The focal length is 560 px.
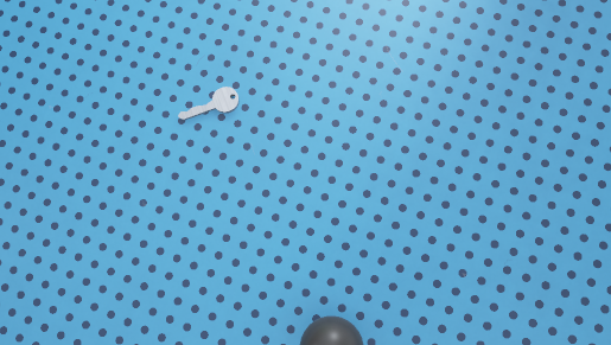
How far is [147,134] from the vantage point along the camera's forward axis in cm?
42.9

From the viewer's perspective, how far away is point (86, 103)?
1.434 feet

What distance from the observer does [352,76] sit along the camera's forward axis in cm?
42.9

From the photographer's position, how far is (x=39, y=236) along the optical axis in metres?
0.416

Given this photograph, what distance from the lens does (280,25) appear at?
0.442m

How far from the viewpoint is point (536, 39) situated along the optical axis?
1.402ft

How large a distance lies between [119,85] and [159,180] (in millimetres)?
85

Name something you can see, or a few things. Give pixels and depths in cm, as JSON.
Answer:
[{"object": "key", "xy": [217, 102], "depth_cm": 42.7}]

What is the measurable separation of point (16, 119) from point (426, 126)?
12.58 inches

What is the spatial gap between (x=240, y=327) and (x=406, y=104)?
20.5 centimetres

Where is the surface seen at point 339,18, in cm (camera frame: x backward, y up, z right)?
(-44.0, 12.1, 2.7)

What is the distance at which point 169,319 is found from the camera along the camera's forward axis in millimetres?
397

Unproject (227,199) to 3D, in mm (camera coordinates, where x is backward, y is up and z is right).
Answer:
(-414, -21, -58)

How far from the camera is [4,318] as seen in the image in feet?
1.326
